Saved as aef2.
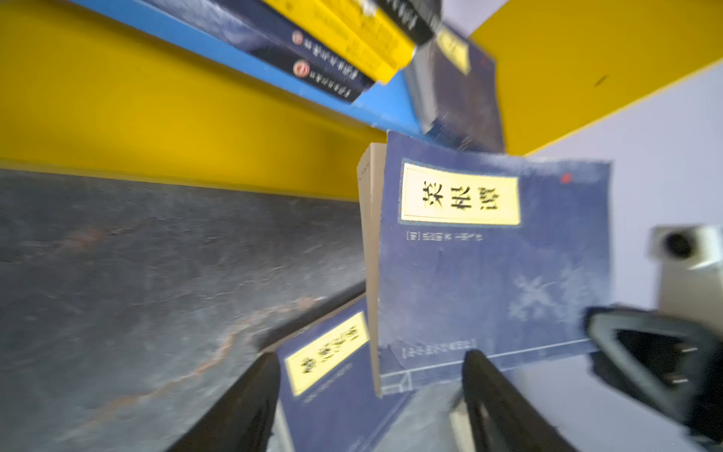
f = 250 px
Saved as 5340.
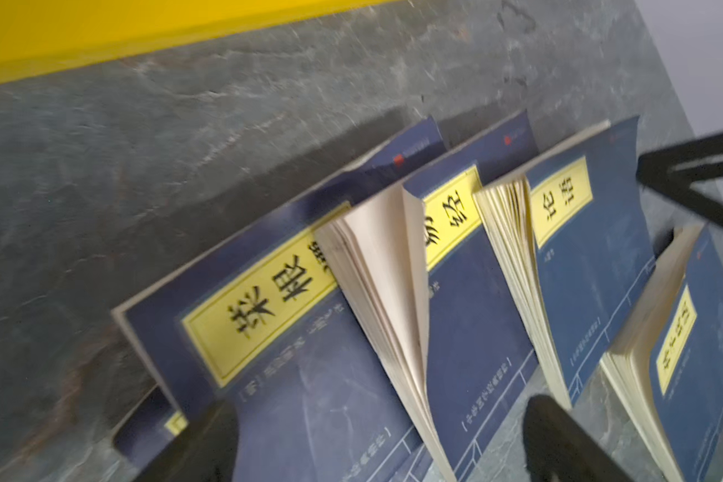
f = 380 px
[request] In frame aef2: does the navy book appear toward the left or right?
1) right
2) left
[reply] 1) right
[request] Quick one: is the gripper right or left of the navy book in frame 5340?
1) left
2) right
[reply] 2) right
